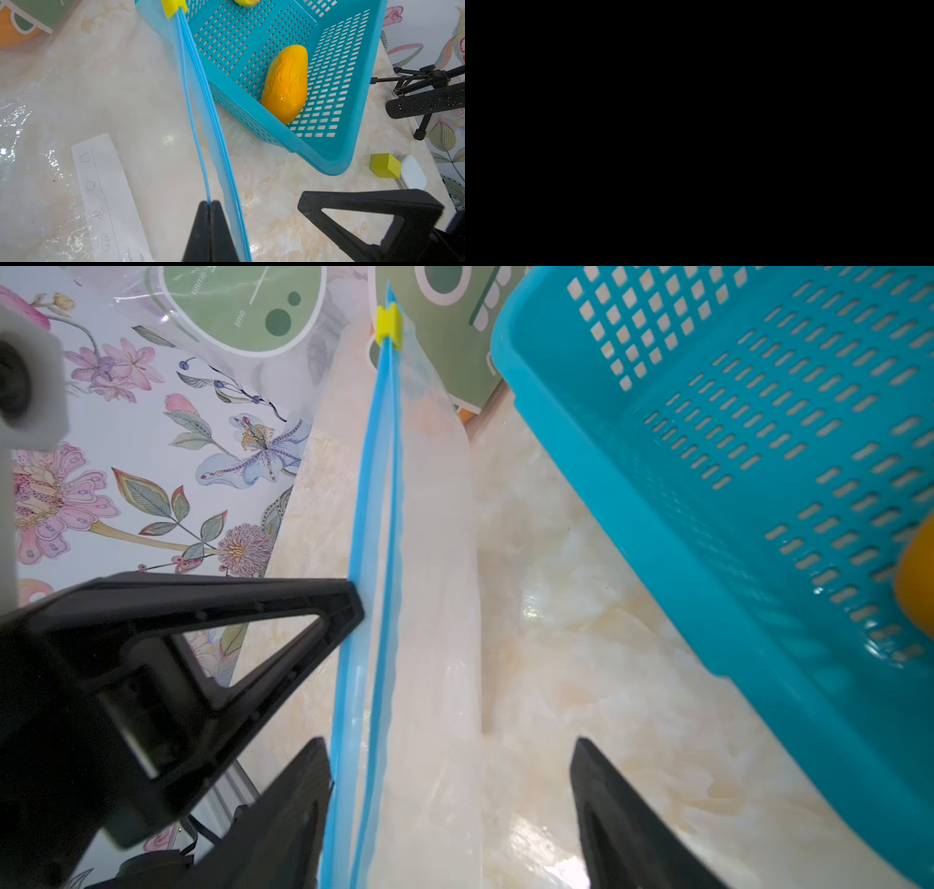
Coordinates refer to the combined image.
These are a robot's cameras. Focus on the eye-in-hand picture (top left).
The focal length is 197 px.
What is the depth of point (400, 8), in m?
0.516
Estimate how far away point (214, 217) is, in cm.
8.1
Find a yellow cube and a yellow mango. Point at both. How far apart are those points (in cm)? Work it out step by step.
Yellow cube: pixel (385, 165), depth ≈ 34.1 cm
Yellow mango: pixel (287, 83), depth ≈ 26.6 cm
Offset in the image plane ≈ 23.7 cm
Depth offset = 34.1 − 26.6 = 7.5 cm
Total distance = √(offset in the image plane² + depth offset²) = √(23.7² + 7.5²) = 24.9 cm
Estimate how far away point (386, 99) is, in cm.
43.7
